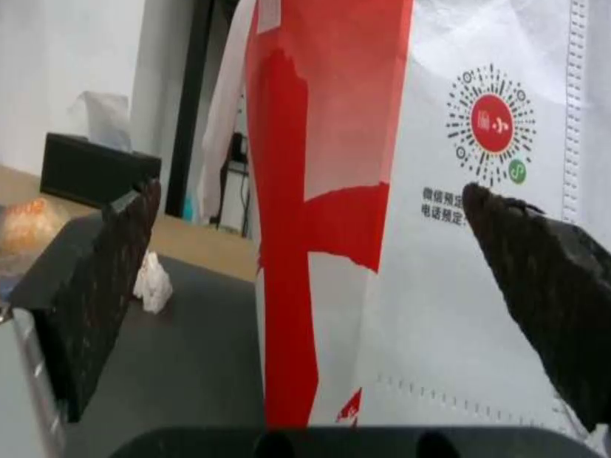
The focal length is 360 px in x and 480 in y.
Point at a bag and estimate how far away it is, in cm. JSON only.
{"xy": [415, 63], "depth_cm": 17.5}
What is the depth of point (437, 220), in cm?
17.0
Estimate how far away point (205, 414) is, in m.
0.28
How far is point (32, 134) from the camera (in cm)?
87.1
